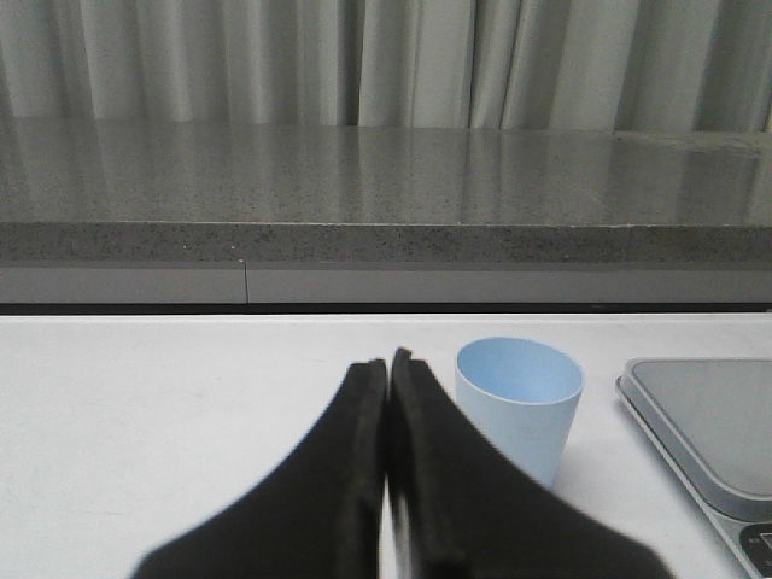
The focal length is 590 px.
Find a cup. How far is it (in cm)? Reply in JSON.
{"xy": [519, 386], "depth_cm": 39.6}
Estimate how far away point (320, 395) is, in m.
0.46
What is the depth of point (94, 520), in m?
0.34
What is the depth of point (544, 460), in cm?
34.0
